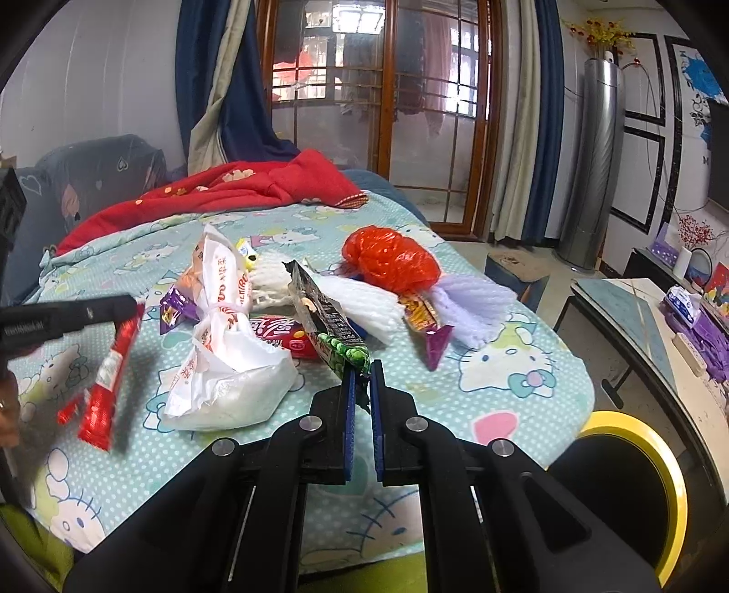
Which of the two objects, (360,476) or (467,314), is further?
(467,314)

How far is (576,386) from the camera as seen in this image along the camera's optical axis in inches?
7.31

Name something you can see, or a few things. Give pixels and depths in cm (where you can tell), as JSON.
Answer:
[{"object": "Hello Kitty sheet", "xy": [524, 365], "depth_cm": 19.8}, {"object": "white plastic bag", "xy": [223, 338], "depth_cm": 14.5}, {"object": "red blanket", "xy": [237, 187], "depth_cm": 55.2}, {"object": "low table", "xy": [638, 329]}, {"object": "red packet", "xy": [292, 340], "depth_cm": 19.8}, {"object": "red plastic bag", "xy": [392, 260], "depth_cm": 23.6}]

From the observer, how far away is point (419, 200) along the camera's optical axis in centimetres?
200.2

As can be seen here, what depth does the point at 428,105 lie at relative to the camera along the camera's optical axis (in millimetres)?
1585

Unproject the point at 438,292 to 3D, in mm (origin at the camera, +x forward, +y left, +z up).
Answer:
(260, -72, 7)

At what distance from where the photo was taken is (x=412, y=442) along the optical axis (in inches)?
2.82

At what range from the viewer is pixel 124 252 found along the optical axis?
39.0cm

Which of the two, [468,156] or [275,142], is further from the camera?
[468,156]

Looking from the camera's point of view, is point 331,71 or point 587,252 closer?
point 331,71

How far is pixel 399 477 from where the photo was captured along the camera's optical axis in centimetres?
6.3

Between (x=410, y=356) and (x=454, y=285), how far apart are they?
0.084m

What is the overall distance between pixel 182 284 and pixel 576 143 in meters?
2.668

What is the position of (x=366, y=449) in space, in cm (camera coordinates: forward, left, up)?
(14.3, -0.3, -8.5)

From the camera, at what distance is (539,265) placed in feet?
3.953

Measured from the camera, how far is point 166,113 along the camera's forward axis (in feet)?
3.855

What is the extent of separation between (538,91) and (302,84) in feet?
5.303

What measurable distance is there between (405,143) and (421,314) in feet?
6.162
